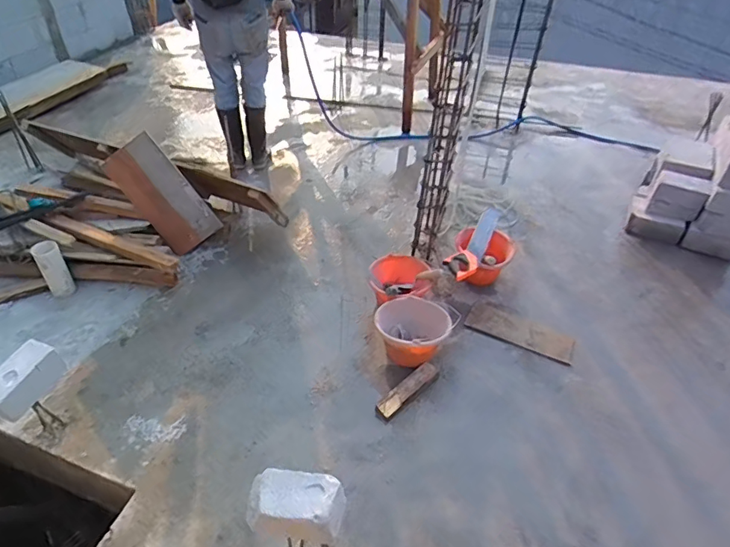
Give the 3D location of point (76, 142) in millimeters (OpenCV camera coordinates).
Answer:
(-1547, -703, 2469)

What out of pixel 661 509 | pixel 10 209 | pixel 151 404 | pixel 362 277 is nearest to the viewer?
pixel 661 509

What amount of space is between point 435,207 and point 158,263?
3.779 feet

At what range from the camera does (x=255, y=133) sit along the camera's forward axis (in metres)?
2.806

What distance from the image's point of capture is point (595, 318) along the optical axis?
1874 millimetres

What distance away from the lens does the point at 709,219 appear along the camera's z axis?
2026mm

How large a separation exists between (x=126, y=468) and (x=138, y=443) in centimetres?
8.2

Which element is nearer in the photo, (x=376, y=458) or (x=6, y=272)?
(x=376, y=458)

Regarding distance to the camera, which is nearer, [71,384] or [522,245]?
[71,384]

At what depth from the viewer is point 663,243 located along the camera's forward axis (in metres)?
2.149

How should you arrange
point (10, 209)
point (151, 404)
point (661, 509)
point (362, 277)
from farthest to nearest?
point (10, 209), point (362, 277), point (151, 404), point (661, 509)

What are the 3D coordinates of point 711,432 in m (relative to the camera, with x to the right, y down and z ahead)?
(1.068, 0.491, 1.539)

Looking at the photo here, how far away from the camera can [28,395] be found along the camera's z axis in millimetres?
1304

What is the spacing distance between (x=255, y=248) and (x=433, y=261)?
824 mm

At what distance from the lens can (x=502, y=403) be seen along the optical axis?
1.584 m

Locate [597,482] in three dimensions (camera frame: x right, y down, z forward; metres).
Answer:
(0.671, 0.606, 1.424)

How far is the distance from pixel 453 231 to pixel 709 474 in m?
1.244

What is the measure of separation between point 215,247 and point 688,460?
1954 millimetres

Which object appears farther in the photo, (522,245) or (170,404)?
(522,245)

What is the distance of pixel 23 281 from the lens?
1933 millimetres

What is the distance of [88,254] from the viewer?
1960 mm

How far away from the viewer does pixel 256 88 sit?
2653mm

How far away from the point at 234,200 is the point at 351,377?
3.985 ft
